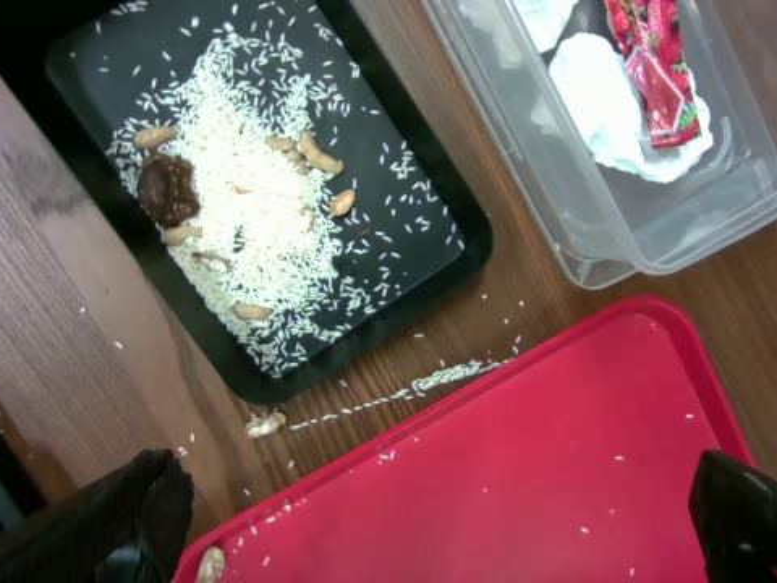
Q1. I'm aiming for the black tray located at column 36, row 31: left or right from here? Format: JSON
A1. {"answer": "left"}

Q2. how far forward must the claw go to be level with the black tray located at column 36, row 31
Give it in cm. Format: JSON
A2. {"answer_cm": 27.1}

